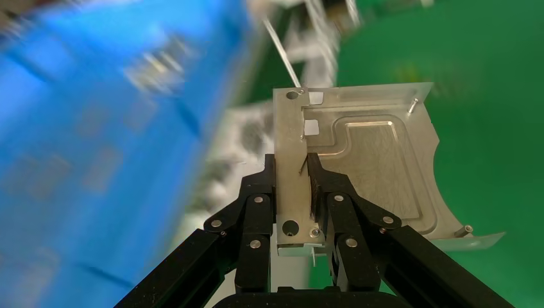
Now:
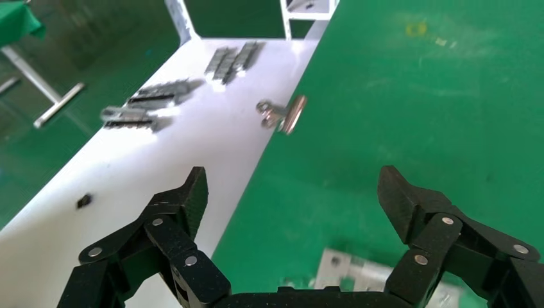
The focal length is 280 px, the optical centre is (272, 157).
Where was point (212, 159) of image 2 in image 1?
hidden
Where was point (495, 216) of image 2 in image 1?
[513, 208]
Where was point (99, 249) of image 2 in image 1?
on the gripper
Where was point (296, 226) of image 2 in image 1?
hidden
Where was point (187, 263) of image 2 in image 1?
on the gripper
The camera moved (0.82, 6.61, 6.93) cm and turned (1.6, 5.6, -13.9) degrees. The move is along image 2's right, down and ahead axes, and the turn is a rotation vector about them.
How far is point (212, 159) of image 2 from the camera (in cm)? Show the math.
Same point in image 1: hidden, so can't triangulate
Depth by eye ≈ 43.2 cm
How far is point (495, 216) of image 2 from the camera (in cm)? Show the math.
Same point in image 1: (513, 208)
Lens distortion: small
Corrected for the turn = (513, 208) rotated by (-1.6, -5.6, 13.9) degrees = (452, 262)
Parallax in y = 262 - 216 = 46 px
Pixels from centre = 262 - 157 = 105 px
Depth = (focal length · move down - pixels from centre · move ahead) / parallax = (280 · 6.61 - 105 · 6.93) / 46 = (1850.8 - 727.65) / 46 = 1123.15 / 46 = 24.4 cm
